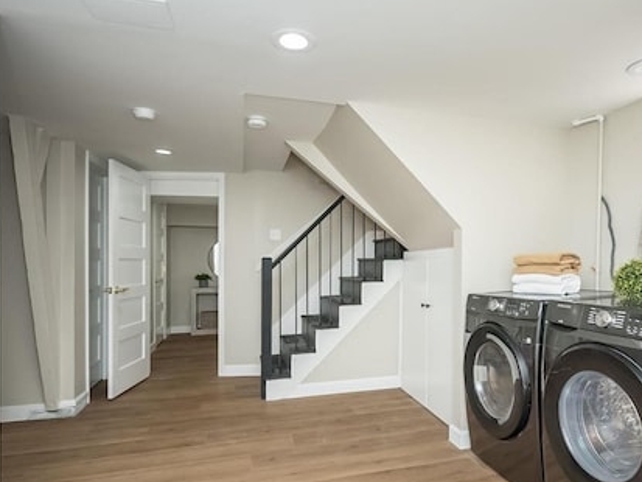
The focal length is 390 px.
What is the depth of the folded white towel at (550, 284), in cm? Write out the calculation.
Endpoints: (511, 285), (581, 284)
Actual size ≈ 37.2 cm
Size in the image = sqrt((581 - 511)^2 + (285 - 284)^2) = 70 px
Depth = focal length * actual size / size in the image = 390 * 37.2 / 70 = 207.3 cm
